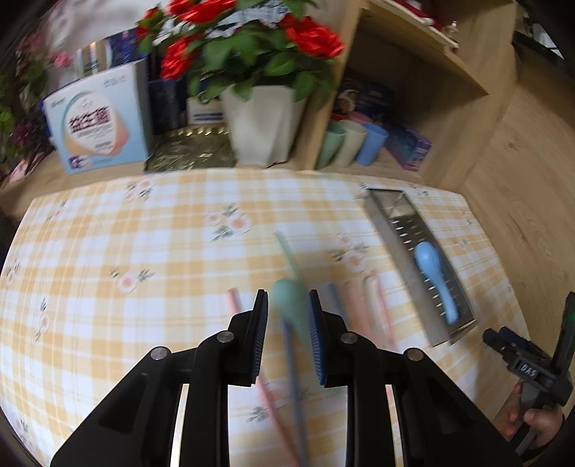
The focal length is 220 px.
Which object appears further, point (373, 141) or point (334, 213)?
point (373, 141)

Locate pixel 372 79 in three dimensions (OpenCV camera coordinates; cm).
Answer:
(29.0, -53.2, 55.4)

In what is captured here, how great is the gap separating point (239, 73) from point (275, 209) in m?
0.223

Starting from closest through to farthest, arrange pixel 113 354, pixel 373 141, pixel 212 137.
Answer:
pixel 113 354 < pixel 373 141 < pixel 212 137

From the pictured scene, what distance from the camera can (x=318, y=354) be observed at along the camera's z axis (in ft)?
0.242

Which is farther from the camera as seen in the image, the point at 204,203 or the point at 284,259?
the point at 204,203

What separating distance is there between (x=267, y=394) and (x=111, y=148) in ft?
1.813

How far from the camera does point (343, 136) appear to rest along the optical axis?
0.413m

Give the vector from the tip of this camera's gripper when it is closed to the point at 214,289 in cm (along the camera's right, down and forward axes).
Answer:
(-8.3, 2.4, 11.3)

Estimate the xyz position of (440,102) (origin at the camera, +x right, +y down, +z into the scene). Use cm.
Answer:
(45.8, -40.4, 44.2)

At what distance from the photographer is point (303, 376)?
0.654 ft

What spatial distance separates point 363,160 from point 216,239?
431 mm

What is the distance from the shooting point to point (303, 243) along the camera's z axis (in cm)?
30.9

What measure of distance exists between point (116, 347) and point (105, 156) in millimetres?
437

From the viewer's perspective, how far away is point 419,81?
49.0 cm

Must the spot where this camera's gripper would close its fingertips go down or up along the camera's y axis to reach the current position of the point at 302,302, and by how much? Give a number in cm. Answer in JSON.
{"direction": "down", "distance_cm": 3.5}

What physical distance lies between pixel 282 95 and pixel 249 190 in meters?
0.168

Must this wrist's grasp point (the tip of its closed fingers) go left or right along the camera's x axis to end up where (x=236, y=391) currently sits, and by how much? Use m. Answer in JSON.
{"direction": "left", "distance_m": 0.049}

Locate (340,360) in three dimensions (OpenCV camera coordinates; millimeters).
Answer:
(19, 42, 66)

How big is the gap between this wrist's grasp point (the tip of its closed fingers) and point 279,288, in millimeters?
121

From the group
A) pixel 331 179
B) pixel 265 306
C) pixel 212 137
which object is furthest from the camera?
pixel 212 137

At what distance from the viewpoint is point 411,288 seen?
27.7 centimetres

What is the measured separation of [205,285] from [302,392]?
163 mm

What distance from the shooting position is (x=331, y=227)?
0.338m

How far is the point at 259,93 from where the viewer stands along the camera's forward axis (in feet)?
0.944

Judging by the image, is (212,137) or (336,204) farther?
(212,137)

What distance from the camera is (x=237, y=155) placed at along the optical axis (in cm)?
44.7
